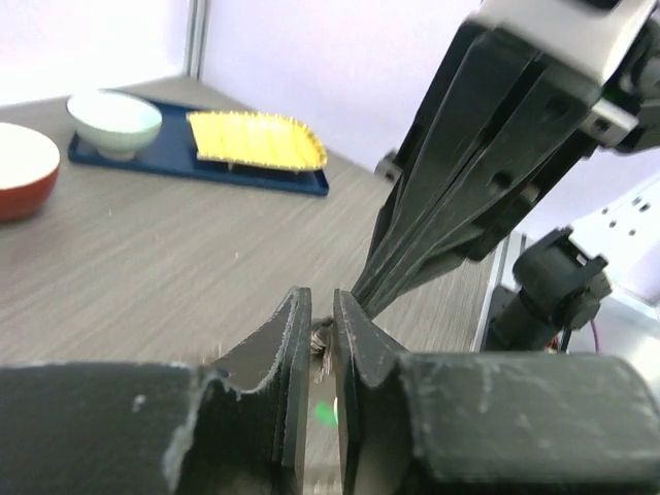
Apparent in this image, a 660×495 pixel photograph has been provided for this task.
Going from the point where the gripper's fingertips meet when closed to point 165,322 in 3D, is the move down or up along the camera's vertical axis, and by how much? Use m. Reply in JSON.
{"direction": "down", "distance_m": 0.049}

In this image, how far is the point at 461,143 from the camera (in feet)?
0.53

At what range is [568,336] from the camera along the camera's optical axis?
1.757 feet

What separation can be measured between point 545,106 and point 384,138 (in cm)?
62.1

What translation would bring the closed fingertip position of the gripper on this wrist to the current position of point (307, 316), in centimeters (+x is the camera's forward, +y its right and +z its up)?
(-3.3, -0.3, -0.1)

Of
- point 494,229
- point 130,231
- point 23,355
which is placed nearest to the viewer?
point 494,229

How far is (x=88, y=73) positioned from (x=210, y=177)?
1.081 ft

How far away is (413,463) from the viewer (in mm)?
34

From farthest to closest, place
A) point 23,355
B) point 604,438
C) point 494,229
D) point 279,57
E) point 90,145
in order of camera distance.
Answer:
point 279,57
point 90,145
point 23,355
point 494,229
point 604,438

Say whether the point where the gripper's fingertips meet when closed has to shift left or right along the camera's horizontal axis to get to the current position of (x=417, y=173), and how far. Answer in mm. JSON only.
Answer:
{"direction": "right", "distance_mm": 39}

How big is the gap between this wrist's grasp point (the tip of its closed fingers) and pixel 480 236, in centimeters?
9.6

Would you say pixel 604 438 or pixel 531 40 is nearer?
pixel 604 438

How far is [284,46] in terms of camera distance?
2.493ft

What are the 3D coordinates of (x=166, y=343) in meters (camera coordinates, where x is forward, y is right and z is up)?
(0.356, -0.145, -0.083)

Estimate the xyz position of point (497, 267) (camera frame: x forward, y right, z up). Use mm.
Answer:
(631, 260, -28)

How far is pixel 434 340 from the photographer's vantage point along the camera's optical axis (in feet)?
1.52

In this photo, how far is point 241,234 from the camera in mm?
502

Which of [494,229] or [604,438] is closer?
[604,438]

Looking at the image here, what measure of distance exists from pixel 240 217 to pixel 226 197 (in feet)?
0.14

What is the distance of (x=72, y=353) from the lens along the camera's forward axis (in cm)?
32.3

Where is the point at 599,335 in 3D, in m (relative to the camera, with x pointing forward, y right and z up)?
(0.573, 0.384, -0.123)

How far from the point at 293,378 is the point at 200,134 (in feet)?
1.97

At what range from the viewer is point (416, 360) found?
36 mm

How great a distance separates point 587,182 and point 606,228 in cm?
31.1

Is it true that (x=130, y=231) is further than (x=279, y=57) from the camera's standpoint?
No

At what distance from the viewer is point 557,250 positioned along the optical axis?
423 millimetres

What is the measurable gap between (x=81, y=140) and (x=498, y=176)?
0.56 metres
